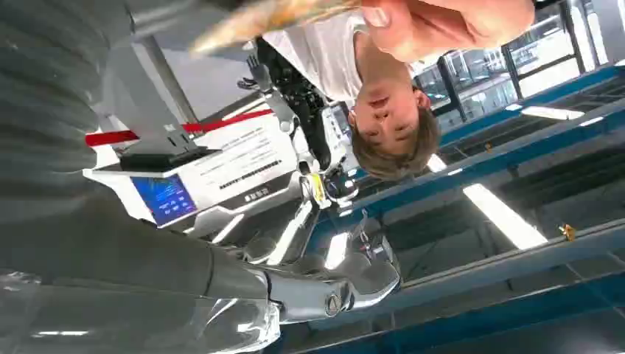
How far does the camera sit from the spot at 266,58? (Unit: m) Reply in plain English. I'd estimate 1.95 m.
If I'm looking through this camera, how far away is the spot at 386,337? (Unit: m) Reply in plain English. Looks like 2.29 m.
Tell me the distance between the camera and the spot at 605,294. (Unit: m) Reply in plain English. 1.94 m from the camera.
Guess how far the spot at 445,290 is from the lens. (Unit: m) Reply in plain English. Approximately 2.44 m.
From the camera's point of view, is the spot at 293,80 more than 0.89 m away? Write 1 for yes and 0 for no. 1
